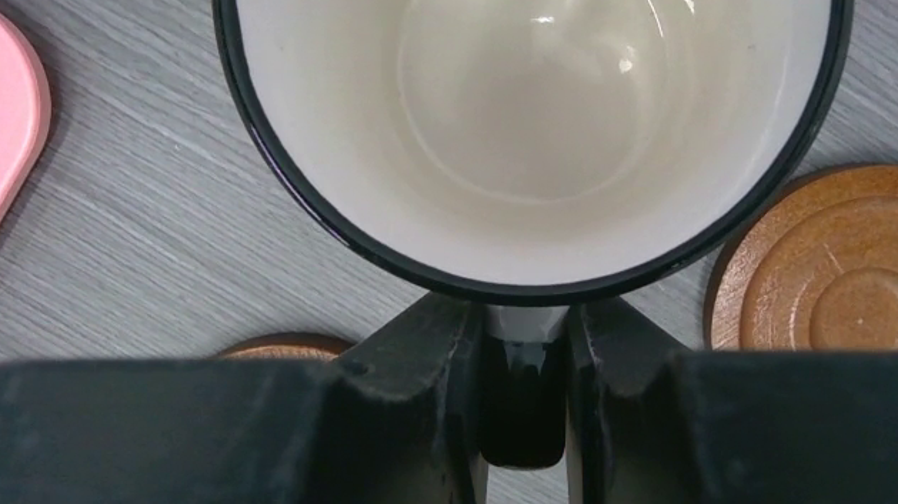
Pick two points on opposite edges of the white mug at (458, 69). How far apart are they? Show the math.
Actual span: about 8.1 cm
Opposite edges: (226, 69), (840, 69)
Span in the image = 840 - 226 = 614 px
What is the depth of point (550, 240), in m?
0.090
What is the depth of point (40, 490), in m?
0.030
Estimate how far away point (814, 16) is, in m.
0.081
